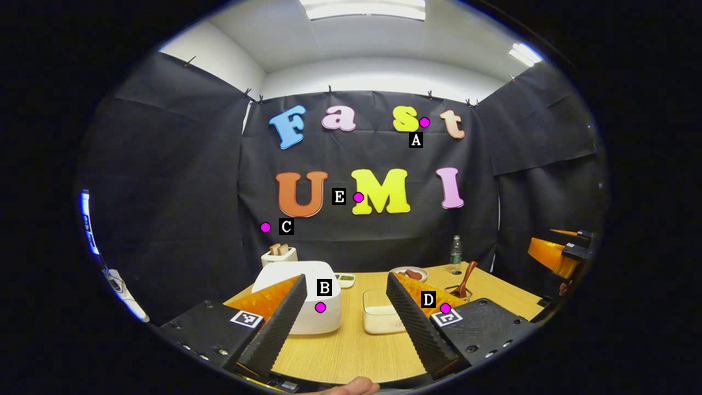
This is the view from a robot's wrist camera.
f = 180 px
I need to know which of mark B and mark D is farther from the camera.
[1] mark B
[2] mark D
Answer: 1
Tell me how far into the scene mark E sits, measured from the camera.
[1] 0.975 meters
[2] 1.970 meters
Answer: 1
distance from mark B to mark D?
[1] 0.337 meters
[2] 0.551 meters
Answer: 1
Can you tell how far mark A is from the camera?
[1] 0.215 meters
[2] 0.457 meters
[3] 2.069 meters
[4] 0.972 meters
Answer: 4
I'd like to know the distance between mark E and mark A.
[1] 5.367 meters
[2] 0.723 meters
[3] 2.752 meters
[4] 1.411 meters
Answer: 2
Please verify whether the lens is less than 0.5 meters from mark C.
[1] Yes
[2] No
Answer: 2
